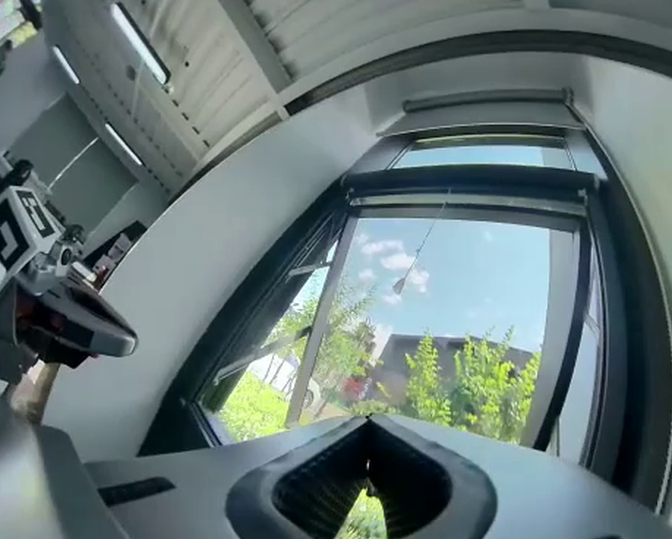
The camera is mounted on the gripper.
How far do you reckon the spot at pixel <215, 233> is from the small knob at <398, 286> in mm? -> 477
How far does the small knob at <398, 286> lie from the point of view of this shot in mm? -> 596
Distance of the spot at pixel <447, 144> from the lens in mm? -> 977
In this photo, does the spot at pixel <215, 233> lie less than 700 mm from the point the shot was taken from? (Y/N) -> Y.
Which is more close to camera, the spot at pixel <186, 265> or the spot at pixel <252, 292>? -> spot at pixel <186, 265>
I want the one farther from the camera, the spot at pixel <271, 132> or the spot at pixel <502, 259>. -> spot at pixel <271, 132>
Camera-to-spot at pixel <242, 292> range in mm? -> 543
